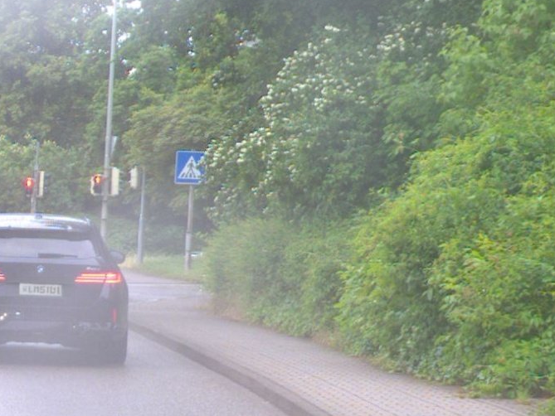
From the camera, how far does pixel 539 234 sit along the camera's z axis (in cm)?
2481

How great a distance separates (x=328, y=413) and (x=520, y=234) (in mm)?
4914

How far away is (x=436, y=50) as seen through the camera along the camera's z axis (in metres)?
38.9

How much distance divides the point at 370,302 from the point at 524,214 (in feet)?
17.1

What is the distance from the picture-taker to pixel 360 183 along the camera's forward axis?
38416 millimetres

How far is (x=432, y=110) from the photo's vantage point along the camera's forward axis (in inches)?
1497

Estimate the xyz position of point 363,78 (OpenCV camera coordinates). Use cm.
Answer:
(117, -175, 3854)

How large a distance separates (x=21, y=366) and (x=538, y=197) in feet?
17.0

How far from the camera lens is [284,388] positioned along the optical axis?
2435 centimetres

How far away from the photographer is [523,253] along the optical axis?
966 inches

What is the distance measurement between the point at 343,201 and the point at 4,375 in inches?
550

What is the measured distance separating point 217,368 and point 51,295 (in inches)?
69.7

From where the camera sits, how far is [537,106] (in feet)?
87.0

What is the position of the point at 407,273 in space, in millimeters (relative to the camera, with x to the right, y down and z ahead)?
(1278, 637, 27883)

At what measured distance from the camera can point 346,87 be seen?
1537 inches

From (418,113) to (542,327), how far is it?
14.6m

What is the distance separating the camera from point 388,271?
3033 centimetres

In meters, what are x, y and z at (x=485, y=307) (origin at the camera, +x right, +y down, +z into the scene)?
(1.77, 0.84, 24.11)
